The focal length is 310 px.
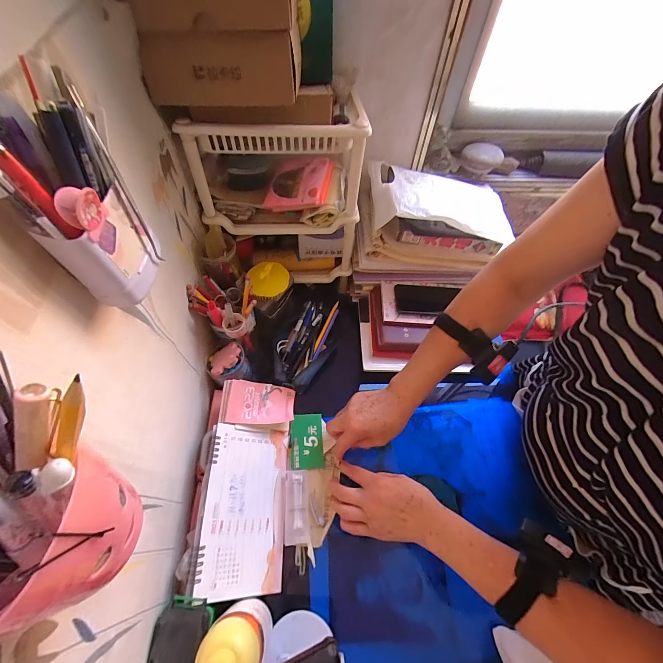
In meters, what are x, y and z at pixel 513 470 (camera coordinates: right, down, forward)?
(0.315, 0.240, 0.538)

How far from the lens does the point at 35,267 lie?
22.0cm

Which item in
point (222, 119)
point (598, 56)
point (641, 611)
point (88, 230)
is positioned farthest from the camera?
point (598, 56)

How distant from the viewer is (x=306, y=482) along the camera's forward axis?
509 millimetres

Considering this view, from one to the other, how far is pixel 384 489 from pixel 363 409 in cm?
11.4

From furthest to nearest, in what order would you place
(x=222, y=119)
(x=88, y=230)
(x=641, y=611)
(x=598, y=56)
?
(x=598, y=56), (x=641, y=611), (x=222, y=119), (x=88, y=230)

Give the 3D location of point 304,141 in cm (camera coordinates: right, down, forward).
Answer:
(-3.6, -25.7, 42.2)

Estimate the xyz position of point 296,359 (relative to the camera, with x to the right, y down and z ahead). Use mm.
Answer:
(-66, 53, 590)

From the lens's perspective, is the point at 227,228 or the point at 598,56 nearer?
the point at 227,228

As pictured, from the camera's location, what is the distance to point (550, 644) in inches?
11.26

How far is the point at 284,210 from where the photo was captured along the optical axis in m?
0.53

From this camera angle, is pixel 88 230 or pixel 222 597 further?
pixel 222 597

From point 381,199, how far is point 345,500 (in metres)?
0.50

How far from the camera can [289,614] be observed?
42.8 centimetres

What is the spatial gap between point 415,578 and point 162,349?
48.1 cm

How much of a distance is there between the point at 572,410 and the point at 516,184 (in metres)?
0.57

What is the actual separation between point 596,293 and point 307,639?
0.56m

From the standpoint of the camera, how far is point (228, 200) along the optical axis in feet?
1.74

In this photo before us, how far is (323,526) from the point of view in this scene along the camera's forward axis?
1.565ft

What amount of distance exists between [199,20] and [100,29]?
0.10 metres

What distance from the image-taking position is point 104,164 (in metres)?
0.23

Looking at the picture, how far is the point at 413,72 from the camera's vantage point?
502 mm

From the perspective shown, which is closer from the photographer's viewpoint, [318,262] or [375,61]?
[375,61]
